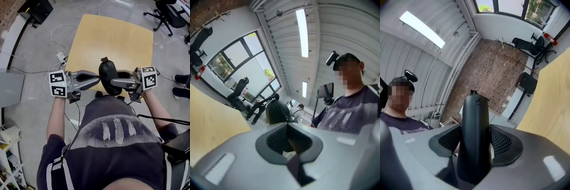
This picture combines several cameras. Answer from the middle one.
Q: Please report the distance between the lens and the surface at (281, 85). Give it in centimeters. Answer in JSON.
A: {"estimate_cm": 389.3}
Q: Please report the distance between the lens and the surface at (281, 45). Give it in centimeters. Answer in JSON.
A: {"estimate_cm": 175.6}
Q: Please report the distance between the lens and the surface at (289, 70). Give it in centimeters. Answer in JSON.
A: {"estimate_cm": 261.5}
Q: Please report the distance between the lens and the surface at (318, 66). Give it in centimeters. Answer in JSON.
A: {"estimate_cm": 156.7}
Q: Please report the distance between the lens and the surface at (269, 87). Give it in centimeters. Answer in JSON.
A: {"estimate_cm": 319.9}
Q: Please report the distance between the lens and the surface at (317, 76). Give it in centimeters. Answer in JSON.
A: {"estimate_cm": 188.1}
